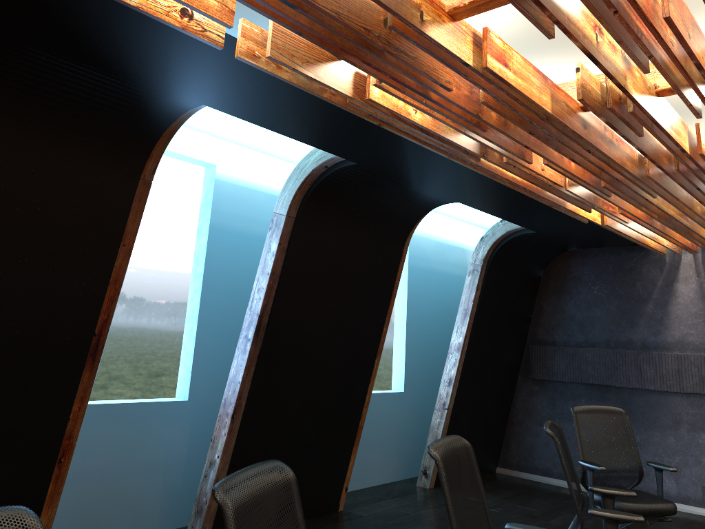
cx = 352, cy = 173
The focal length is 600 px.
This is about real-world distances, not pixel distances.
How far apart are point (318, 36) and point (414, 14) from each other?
415 mm

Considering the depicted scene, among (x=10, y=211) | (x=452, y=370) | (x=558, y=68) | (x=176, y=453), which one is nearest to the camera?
(x=10, y=211)

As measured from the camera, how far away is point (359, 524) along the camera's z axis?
5.67 m

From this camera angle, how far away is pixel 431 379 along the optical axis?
8358mm

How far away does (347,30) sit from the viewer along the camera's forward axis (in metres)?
2.57

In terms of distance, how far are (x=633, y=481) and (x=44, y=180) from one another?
17.2 feet

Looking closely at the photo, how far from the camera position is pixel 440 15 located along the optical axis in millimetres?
2622

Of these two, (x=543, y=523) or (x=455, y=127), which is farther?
(x=543, y=523)

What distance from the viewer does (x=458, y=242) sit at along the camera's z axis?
9.38 m

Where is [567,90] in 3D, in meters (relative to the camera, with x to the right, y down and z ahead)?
(1.31, -0.51, 3.67)

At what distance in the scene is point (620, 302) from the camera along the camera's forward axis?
7.86m

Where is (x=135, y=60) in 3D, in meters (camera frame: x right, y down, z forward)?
(-1.15, -0.60, 3.21)

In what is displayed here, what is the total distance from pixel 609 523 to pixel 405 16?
307cm

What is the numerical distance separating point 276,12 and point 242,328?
3.41 meters

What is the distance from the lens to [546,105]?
10.6 feet

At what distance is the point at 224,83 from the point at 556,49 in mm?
2128

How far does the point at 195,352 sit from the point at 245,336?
0.83 m

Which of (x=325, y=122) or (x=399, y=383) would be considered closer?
(x=325, y=122)

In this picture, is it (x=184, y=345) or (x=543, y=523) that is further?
(x=543, y=523)

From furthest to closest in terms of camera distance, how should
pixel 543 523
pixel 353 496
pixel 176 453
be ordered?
pixel 353 496, pixel 543 523, pixel 176 453

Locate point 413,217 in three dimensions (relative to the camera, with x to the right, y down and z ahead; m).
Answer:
(0.62, 0.44, 6.12)

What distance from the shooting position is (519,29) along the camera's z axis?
145 inches

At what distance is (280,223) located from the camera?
5115 millimetres
